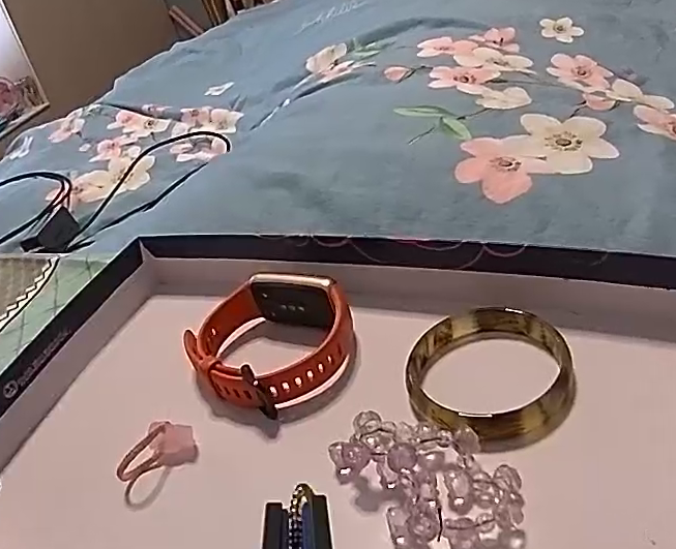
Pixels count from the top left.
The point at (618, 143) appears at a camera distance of 496 millimetres.
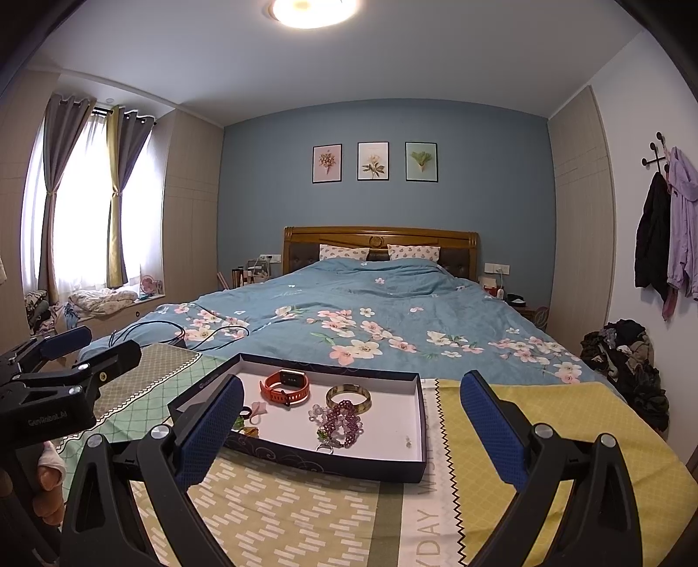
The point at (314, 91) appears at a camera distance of 1961 millimetres.
